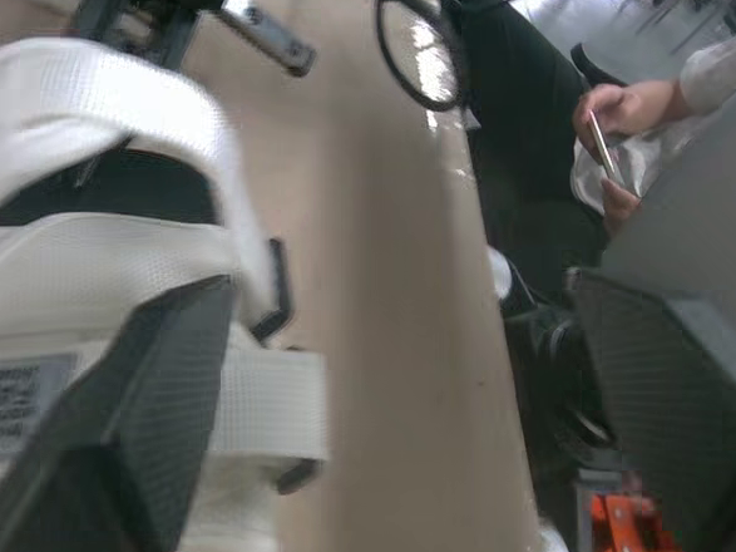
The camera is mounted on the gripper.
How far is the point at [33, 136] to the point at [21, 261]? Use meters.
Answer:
Just about 0.030m.
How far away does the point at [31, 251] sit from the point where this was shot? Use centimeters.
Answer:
10.7cm, roughly.
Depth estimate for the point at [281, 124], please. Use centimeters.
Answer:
That's 25.5cm.
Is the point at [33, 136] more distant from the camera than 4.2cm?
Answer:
Yes.
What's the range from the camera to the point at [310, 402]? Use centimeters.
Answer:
Looks like 10.8cm.
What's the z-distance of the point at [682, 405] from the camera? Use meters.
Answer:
It's 0.070m away.
